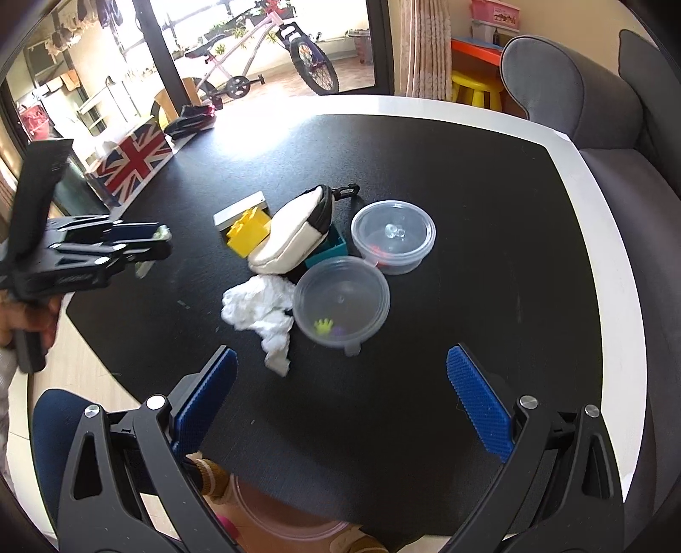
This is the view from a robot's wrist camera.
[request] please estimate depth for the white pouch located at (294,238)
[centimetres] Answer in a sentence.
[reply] Relative to the camera, the white pouch located at (294,238) sits at a depth of 15.3 centimetres.
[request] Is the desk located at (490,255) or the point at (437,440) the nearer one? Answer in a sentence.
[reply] Of the point at (437,440) and the desk located at (490,255), the one nearer the lens is the point at (437,440).
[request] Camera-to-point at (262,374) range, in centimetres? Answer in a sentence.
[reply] The distance from the camera to the point at (262,374) is 16.5 centimetres.
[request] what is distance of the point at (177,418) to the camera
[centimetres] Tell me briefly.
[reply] The point at (177,418) sits 6.2 centimetres from the camera.
